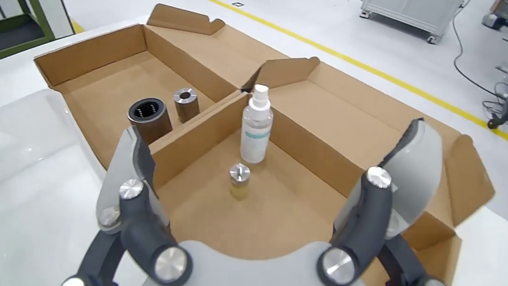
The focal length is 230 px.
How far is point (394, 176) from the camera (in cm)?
8.3
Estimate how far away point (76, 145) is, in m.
0.35
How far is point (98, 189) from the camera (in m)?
0.30
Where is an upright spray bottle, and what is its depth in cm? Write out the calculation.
Location: (255, 129)
Opposite edges: (242, 121), (271, 127)
Size in pixels = sqrt((271 - 242)^2 + (127 - 121)^2) = 30 px
Physical size ≈ 3.9 cm
Distance from the camera = focal length * physical size / size in pixels = 230 * 3.9 / 30 = 29.9 cm
